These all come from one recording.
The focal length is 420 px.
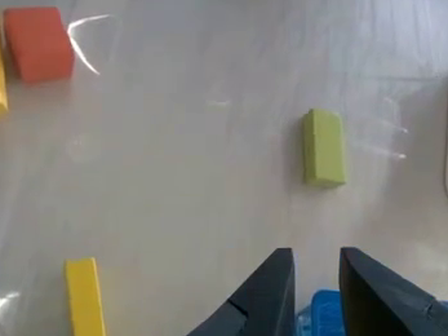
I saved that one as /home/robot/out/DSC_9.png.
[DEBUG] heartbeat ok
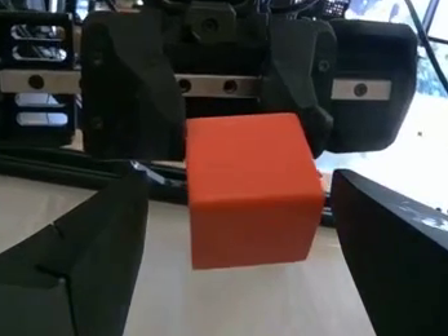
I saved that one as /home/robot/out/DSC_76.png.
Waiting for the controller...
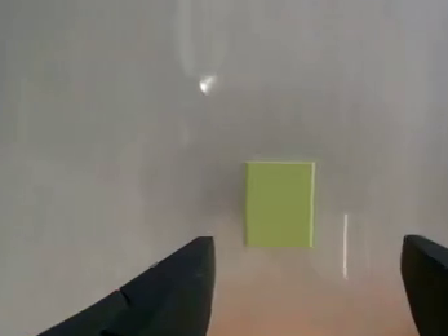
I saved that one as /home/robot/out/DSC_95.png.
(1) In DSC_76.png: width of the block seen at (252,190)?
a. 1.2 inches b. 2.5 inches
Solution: a
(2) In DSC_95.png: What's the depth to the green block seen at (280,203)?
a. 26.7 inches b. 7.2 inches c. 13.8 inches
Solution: b
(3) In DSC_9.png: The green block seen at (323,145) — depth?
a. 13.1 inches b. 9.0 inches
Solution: a
